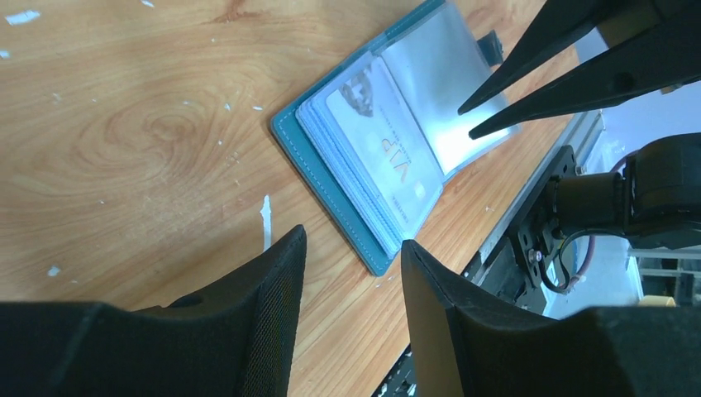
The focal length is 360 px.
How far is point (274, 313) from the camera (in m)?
0.090
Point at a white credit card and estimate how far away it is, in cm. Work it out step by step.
Position in the image: (390, 153)
Endpoints: (349, 79), (424, 219)
Apparent size = √((424 - 349)² + (219 - 79)²) = 159 px
True size ≈ 9.0 cm
Distance from the camera = focal length · true size / apparent size = 360 · 9.0 / 159 = 20.4 cm
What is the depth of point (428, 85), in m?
0.224
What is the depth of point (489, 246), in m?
0.298
